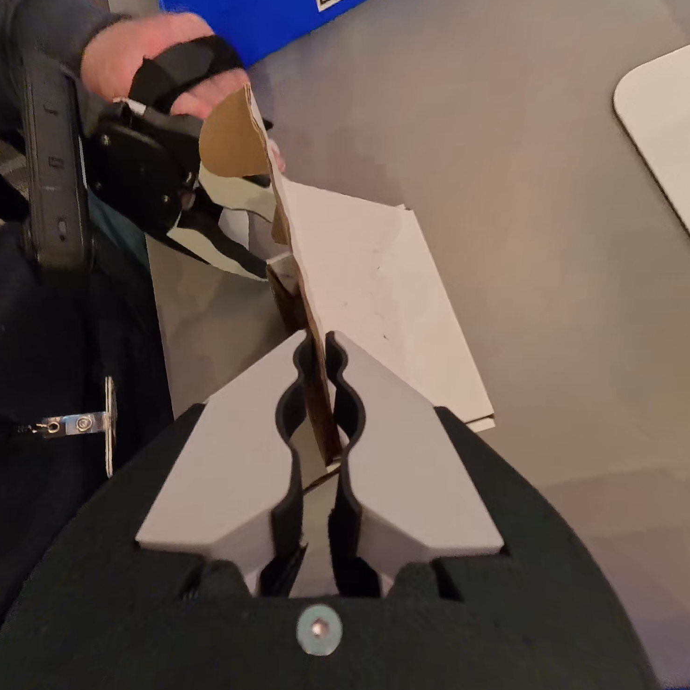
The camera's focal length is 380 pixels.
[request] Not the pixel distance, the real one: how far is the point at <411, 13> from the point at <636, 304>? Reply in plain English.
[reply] Going straight from the point at <411, 13> to the point at <636, 304> covers 322 mm.
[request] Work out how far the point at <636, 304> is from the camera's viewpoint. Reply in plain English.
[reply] The range from the camera to the point at <636, 304> is 283 mm.
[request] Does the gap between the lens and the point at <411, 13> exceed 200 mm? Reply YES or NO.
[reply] YES
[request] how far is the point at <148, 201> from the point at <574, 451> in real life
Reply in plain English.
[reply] The distance of the point at <574, 451> from the point at <148, 201> is about 328 mm.
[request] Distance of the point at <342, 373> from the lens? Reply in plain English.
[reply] The distance from the camera to the point at <342, 373> is 107 mm.
